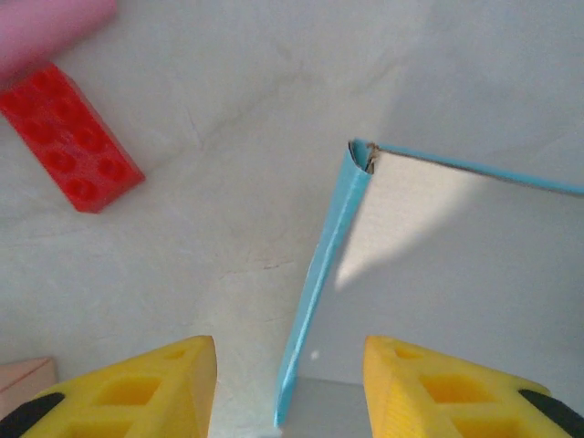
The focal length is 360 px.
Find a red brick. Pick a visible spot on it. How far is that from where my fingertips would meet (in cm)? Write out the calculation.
Where the fingertips would meet: at (289, 355), depth ≈ 9.3 cm
Red brick: at (68, 137), depth ≈ 16.2 cm
Ahead = object depth − fingertip depth = 16.2 − 9.3 = 6.9 cm
Right of the fingertips ≈ -10.0 cm
Down from the fingertips ≈ -7.3 cm
Distance = √(ahead² + right² + down²) = √(6.9² + (-10.0)² + (-7.3)²) = 14.2 cm
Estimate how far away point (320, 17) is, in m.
0.194
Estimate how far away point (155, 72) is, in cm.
18.5
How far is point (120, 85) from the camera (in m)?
0.183
